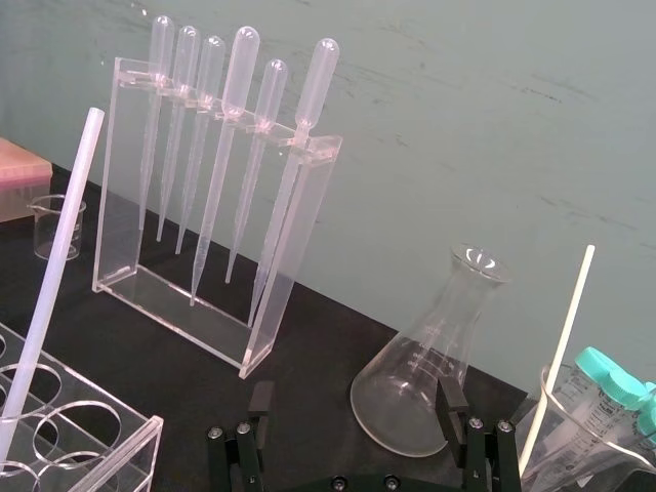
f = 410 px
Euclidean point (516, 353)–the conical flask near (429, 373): 18.6 inches
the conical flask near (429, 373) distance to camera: 10.4 inches
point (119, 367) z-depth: 11.0 inches
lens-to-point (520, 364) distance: 26.2 inches
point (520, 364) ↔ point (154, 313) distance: 22.9 inches
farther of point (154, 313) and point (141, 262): point (141, 262)
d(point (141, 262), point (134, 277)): 1.2 inches
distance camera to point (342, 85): 24.7 inches
